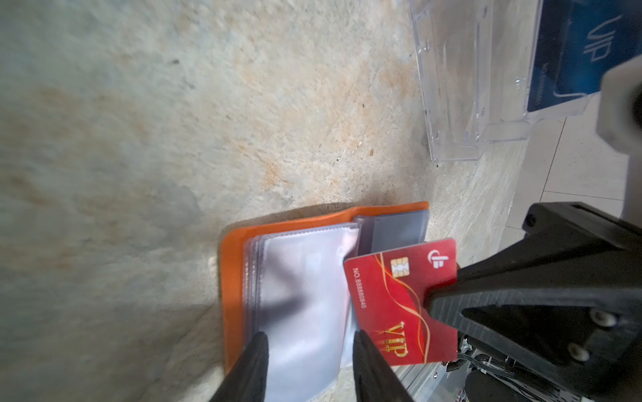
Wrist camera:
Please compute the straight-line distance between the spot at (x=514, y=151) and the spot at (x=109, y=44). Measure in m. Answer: 0.579 metres
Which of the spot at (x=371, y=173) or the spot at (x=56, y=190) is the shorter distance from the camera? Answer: the spot at (x=56, y=190)
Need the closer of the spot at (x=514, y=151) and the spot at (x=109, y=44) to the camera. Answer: the spot at (x=109, y=44)
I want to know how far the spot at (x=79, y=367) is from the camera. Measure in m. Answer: 0.063 metres
